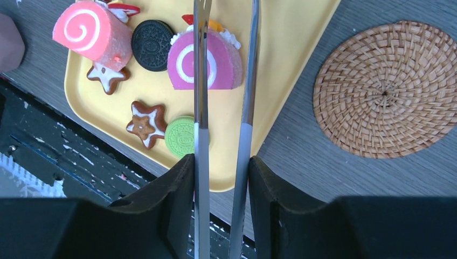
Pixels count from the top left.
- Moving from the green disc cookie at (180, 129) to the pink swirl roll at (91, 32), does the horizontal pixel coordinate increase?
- no
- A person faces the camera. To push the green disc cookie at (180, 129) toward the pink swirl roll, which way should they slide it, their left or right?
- right
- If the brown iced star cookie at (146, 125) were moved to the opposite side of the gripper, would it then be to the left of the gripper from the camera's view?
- no
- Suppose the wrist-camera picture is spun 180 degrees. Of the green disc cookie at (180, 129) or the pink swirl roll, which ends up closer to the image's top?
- the green disc cookie
